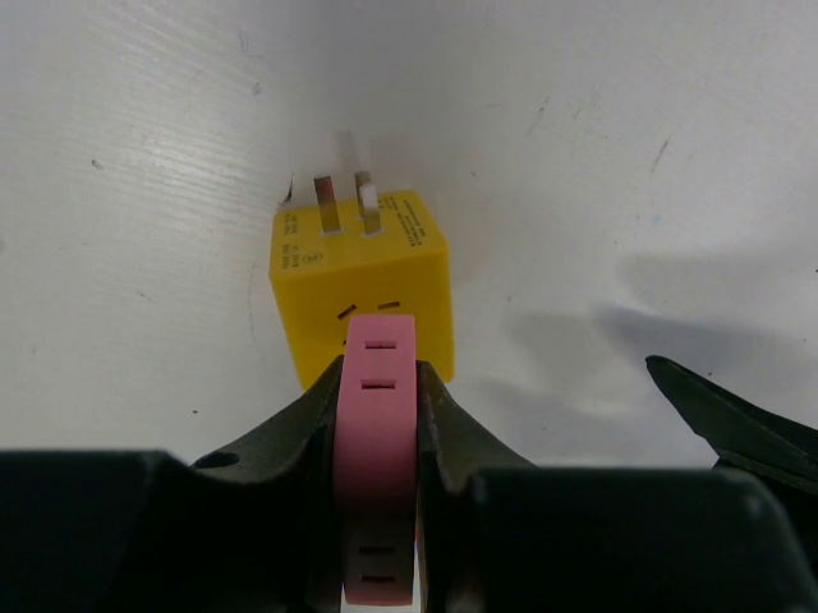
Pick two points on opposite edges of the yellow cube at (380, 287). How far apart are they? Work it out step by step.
True size ≈ 5.6 cm
Edge pixels: (275, 294), (448, 284)
Size in pixels = √((448 - 275)² + (294 - 284)²) = 173 px
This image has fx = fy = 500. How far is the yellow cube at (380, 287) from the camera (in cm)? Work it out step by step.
Distance from the camera = focal length · true size / size in pixels = 500 · 5.6 / 173 = 16.2 cm
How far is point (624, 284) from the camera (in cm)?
26.0
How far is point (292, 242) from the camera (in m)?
0.176
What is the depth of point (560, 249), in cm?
24.1
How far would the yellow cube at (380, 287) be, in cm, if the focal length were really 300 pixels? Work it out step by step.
Distance from the camera = focal length · true size / size in pixels = 300 · 5.6 / 173 = 9.7 cm
